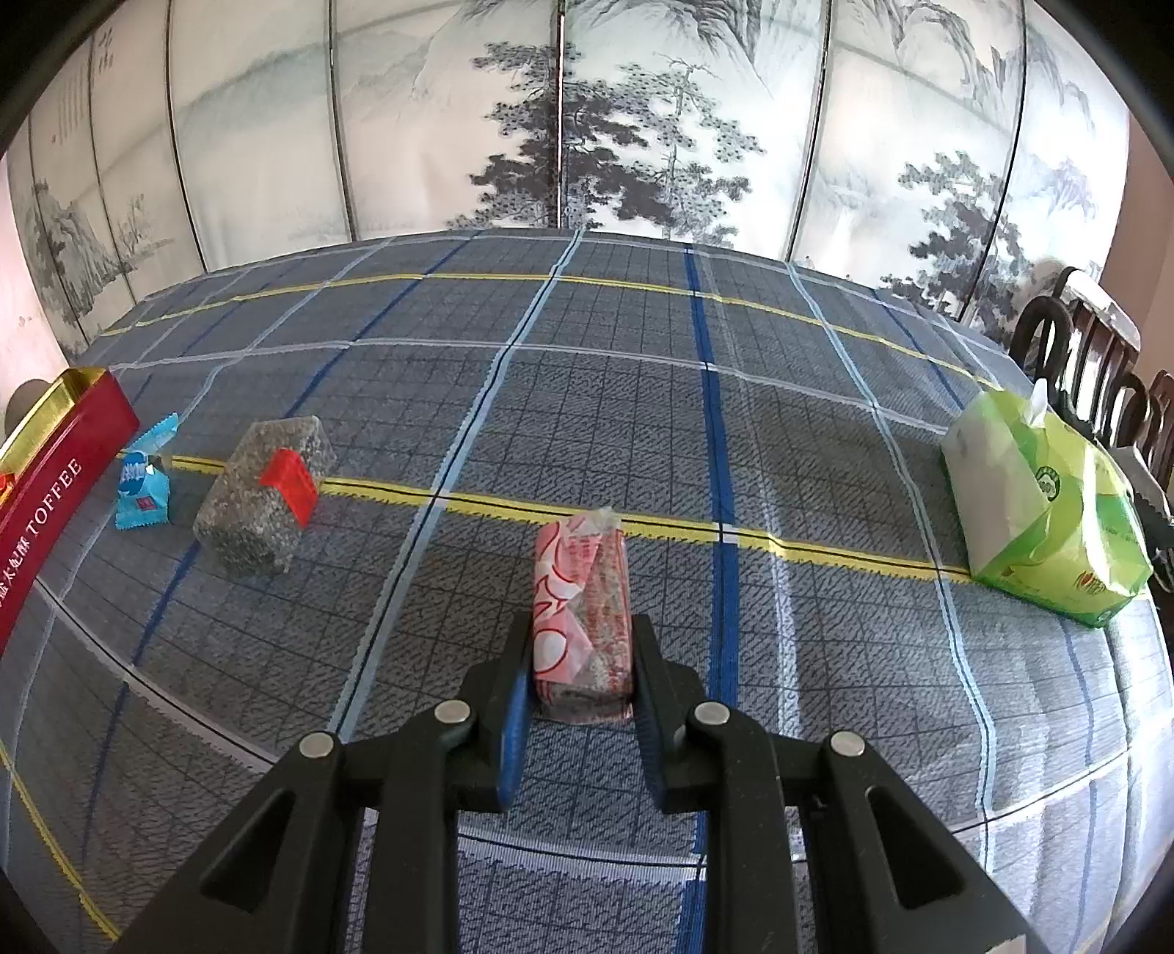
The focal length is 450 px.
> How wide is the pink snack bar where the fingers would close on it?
It measures about 0.9 inches.
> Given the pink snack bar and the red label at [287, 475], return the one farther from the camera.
That's the red label.
